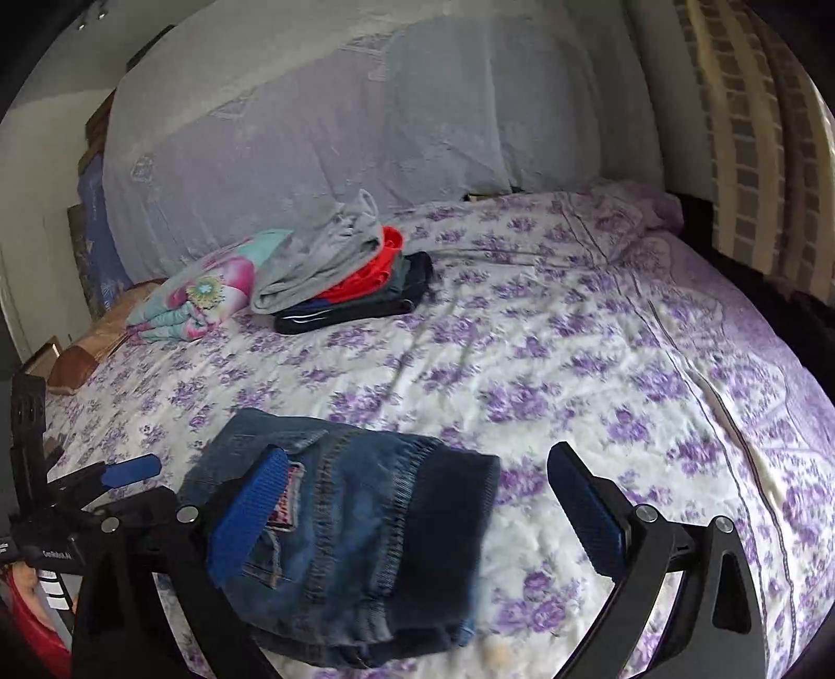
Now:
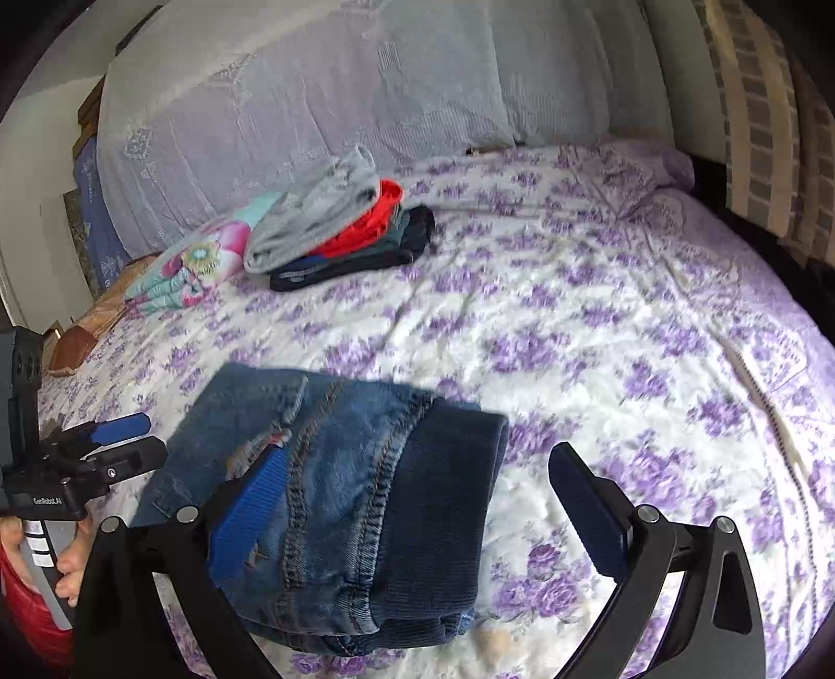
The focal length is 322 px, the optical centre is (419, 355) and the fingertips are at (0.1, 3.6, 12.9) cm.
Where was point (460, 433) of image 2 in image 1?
[462, 468]
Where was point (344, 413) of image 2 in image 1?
[361, 458]
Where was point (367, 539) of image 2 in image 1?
[385, 559]
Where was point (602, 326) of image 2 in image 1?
[590, 375]
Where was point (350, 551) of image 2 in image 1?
[370, 570]
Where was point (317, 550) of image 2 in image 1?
[340, 570]
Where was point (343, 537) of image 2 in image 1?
[364, 560]
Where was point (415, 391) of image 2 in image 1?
[419, 437]
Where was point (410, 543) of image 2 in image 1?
[421, 562]
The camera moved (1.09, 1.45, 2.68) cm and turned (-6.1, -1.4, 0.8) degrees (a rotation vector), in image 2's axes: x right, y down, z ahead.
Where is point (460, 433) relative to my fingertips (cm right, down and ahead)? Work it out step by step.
Same point in image 1: (462, 468)
Lens distortion: too large to triangulate
Depth by eye ≈ 13.8 cm
Right of the camera = (x - centre x) × depth / focal length = (460 - 419) × 13.8 / 322 = 1.8 cm
Down from the camera = (y - centre y) × depth / focal length = (433 - 355) × 13.8 / 322 = 3.3 cm
Offset = (right, down, depth) - fingertips = (1.8, 3.3, 13.8) - (0.1, 3.6, 12.9) = (1.7, -0.3, 0.9) cm
Is that point where the fingertips would close? maybe
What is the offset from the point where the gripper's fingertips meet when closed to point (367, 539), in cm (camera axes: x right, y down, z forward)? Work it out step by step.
Same point in image 1: (385, 559)
Lens distortion: too large to triangulate
Depth by eye ≈ 11.3 cm
Right of the camera ≈ -2.1 cm
Down from the camera ≈ 7.4 cm
Offset = (right, down, depth) - fingertips = (-2.1, 7.4, 11.3) - (0.1, 3.6, 12.9) = (-2.2, 3.8, -1.6) cm
Is that point where the fingertips would close? no
